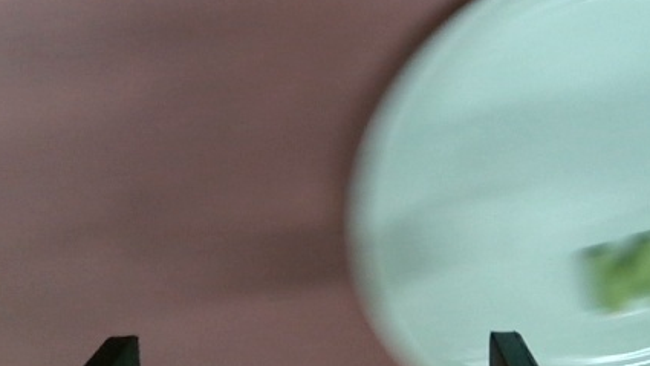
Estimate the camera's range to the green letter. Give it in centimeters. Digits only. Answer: 23.8
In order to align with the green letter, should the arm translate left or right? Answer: right
